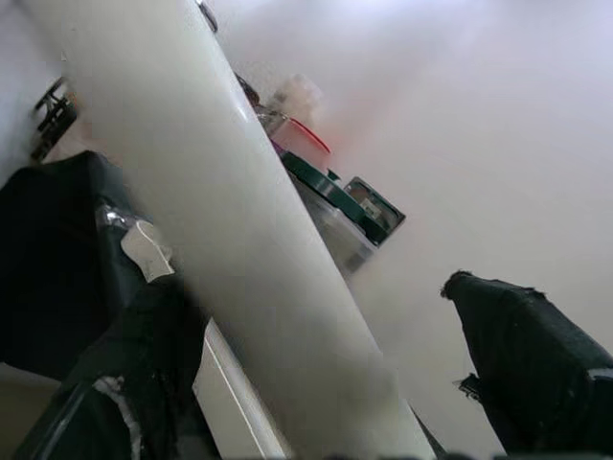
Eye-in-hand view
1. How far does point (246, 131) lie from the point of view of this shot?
7 centimetres.
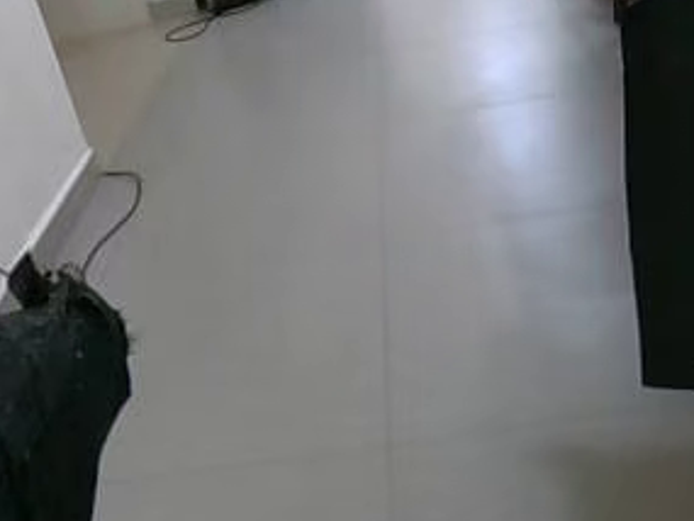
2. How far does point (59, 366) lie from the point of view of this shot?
9 centimetres.
